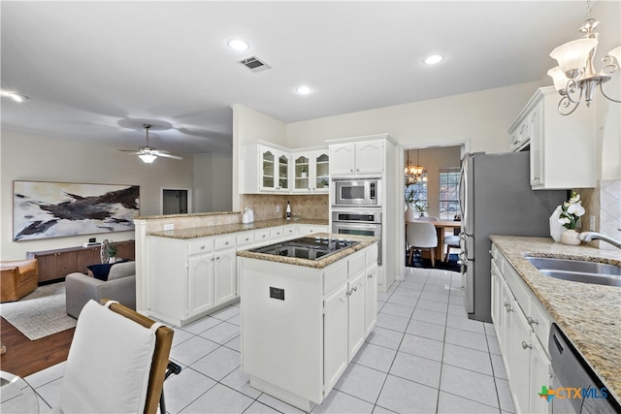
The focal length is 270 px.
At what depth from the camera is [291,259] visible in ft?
5.34

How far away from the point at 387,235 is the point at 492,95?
89.9 inches

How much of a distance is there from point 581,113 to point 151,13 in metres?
3.42

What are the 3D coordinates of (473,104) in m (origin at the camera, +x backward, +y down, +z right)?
(-3.61, -1.39, 2.21)

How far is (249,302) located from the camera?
5.89ft

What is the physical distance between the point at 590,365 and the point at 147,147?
5465mm

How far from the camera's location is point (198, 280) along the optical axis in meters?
2.83

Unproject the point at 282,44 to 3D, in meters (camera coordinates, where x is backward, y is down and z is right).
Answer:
(-2.45, -1.49, -0.25)

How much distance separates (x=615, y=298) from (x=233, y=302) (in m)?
3.24

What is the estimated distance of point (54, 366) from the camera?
6.94ft

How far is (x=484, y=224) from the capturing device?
2.76 meters

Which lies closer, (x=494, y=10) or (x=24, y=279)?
(x=494, y=10)

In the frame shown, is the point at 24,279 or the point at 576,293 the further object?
the point at 24,279

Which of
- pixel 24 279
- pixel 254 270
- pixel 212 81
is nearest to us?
pixel 254 270

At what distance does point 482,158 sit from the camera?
2740mm

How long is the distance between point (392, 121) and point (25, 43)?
4190 millimetres

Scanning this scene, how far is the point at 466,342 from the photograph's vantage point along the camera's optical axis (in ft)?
7.93

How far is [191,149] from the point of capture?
7289 mm

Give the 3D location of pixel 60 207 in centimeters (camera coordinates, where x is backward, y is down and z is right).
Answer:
(-525, 2, -490)

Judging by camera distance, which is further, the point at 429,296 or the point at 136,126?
the point at 136,126

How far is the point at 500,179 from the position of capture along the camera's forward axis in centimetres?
269

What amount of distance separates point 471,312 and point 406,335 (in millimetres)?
890

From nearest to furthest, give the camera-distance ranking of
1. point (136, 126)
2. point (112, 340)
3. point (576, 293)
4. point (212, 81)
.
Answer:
point (112, 340)
point (576, 293)
point (212, 81)
point (136, 126)
